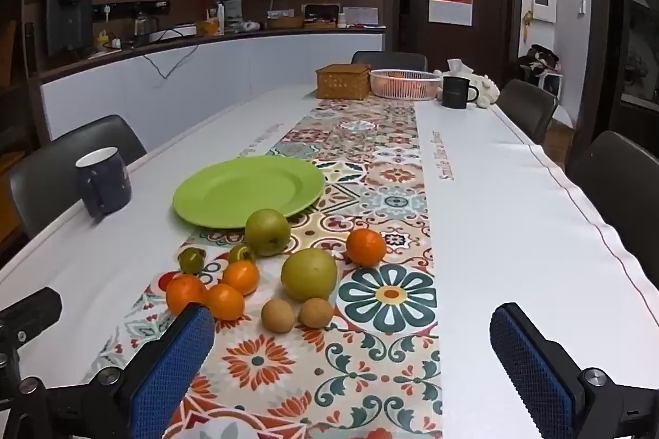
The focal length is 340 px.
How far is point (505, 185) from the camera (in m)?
0.51
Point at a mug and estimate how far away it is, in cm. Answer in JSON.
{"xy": [101, 172], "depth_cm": 38.7}
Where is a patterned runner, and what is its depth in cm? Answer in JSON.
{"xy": [306, 433], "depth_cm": 18.3}
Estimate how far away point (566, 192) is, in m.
0.49
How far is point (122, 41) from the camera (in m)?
1.29
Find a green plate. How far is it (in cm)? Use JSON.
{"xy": [221, 195], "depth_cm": 46.1}
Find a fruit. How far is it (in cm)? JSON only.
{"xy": [309, 273], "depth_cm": 27.1}
